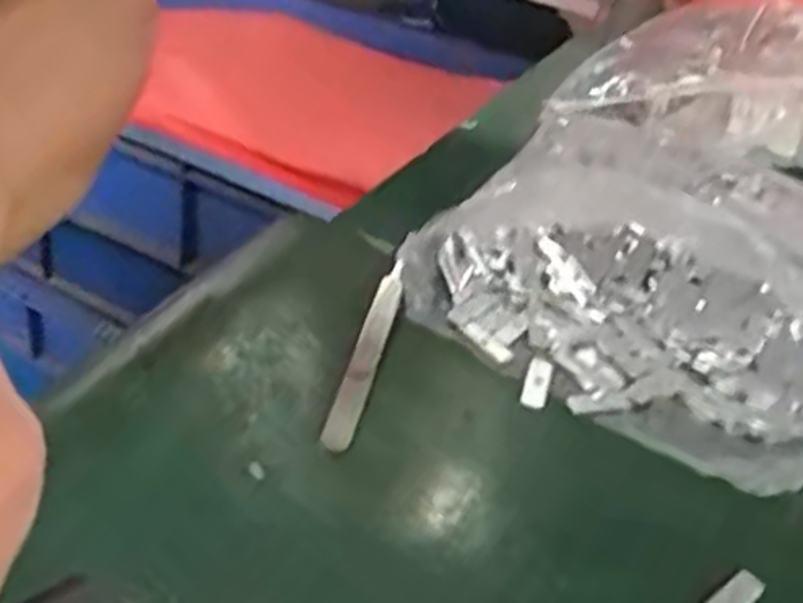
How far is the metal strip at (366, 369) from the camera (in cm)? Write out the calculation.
Endpoints: (401, 266), (329, 452)
True size ≈ 7.3 cm
Size in pixels = √((401 − 329)² + (452 − 266)²) = 199 px
Focal length ≈ 940 px
Depth = focal length × true size ÷ size in pixels = 940 × 7.3 ÷ 199 = 34.5 cm
